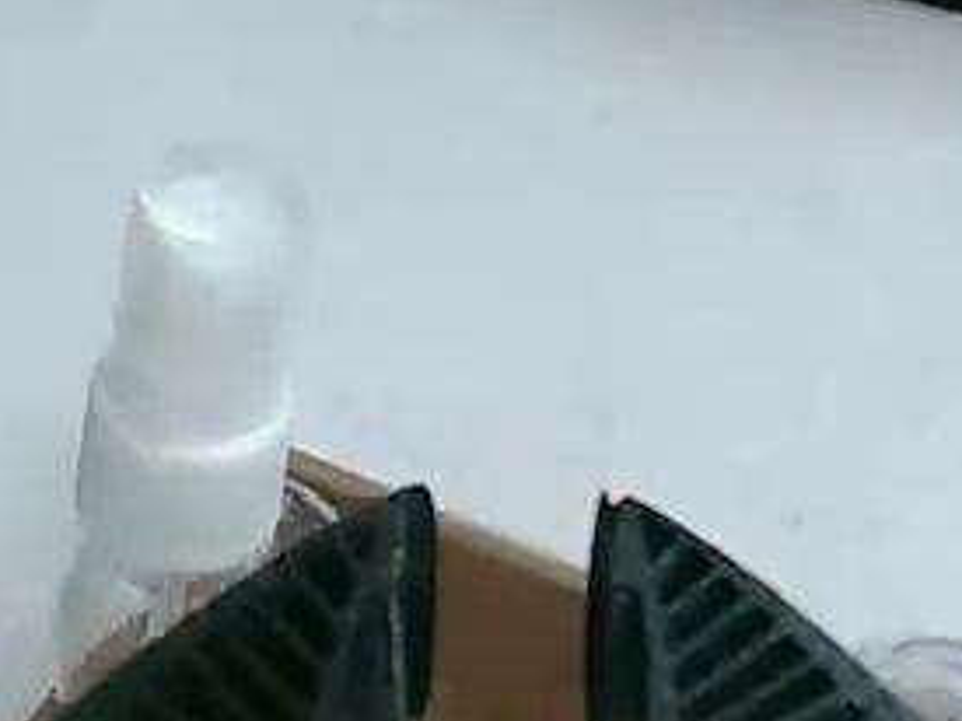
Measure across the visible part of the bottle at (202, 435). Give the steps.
Real size ~ 2.4 cm
Edge pixels: (84, 418), (288, 448)
Size in the image = sqrt((288 - 84)**2 + (448 - 418)**2) = 206 px
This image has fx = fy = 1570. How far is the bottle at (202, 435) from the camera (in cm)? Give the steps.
Distance from the camera = focal length * real size / size in the image = 1570 * 2.4 / 206 = 18.3 cm
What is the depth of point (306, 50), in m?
0.553
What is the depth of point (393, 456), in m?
0.413
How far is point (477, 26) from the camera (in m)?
0.566
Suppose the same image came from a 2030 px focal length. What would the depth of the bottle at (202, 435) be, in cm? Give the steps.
Distance from the camera = focal length * real size / size in the image = 2030 * 2.4 / 206 = 23.7 cm
